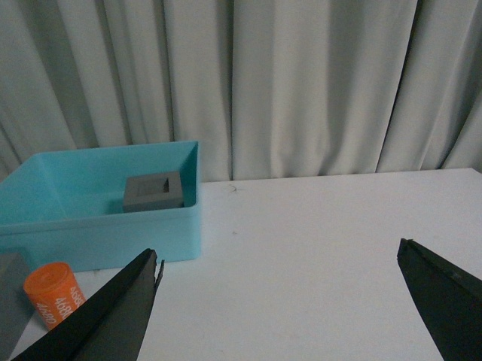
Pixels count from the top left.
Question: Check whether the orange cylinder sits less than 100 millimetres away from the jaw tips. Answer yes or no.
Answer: no

